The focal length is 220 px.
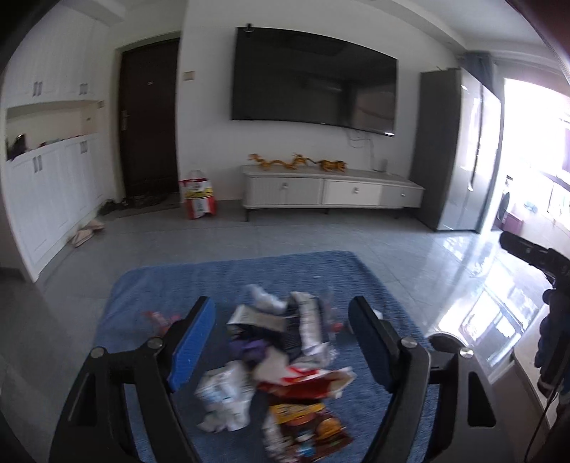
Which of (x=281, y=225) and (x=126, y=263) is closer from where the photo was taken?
(x=126, y=263)

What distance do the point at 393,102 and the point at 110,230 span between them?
292.9cm

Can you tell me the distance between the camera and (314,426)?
0.617ft

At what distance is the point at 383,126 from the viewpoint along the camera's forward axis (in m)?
1.739

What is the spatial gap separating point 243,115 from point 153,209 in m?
1.278

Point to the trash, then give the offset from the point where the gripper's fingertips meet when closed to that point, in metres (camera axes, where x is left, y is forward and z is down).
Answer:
(281, 360), offset (-0.001, 0.127, 0.123)

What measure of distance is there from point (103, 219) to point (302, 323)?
2417 mm

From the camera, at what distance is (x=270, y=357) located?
260mm

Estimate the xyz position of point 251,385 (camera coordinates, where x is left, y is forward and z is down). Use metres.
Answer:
(0.039, 0.234, 0.185)

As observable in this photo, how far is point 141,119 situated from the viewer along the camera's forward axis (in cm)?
187.3

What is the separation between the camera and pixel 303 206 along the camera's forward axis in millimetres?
1789

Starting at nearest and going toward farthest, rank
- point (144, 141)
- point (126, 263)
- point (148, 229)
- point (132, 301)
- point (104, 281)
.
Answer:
point (132, 301) → point (104, 281) → point (126, 263) → point (148, 229) → point (144, 141)

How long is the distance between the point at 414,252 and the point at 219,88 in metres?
2.036

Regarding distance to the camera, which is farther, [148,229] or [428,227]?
[428,227]

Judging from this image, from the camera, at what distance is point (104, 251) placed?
50.56 inches

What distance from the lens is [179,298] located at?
385 millimetres

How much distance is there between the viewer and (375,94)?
1.569 m

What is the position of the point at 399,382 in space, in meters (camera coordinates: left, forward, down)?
(-0.040, 0.056, 0.049)
